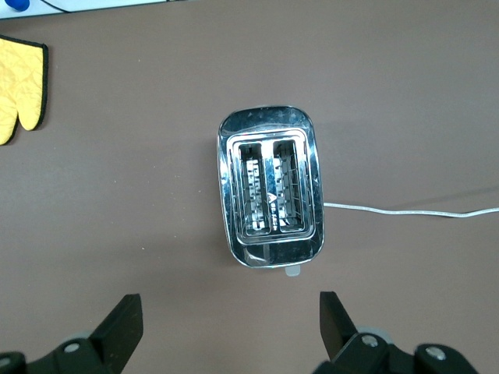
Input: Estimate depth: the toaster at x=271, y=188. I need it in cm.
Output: 46.1 centimetres.
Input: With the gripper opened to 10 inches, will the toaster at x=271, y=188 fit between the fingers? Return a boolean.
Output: True
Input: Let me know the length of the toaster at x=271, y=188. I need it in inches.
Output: 9.6 inches.
